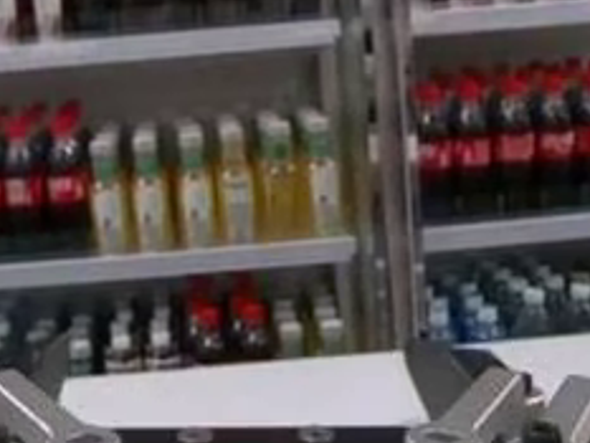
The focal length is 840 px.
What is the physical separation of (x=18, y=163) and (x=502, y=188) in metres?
0.806

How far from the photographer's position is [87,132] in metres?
1.412

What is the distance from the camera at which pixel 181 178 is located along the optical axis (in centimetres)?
136.8

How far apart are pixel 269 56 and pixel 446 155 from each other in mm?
433

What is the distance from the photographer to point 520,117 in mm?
1431

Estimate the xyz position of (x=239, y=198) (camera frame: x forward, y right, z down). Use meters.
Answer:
(1.374, -0.095, -0.040)

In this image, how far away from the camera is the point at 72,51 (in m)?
1.286

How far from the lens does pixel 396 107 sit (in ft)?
4.218

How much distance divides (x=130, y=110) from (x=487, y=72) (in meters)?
0.684

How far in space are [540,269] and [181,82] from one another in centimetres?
75.6

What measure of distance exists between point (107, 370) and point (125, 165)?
1.124 ft

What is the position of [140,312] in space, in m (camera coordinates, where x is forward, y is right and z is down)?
(1.536, -0.288, 0.165)

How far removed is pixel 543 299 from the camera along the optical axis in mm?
1464

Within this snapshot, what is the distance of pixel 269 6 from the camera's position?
1370 millimetres

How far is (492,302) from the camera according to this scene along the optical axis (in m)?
1.574

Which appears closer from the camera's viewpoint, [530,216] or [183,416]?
[183,416]

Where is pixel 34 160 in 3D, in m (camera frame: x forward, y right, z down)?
(1.324, -0.428, -0.099)

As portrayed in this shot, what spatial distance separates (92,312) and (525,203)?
0.798 meters

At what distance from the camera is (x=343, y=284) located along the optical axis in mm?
1591
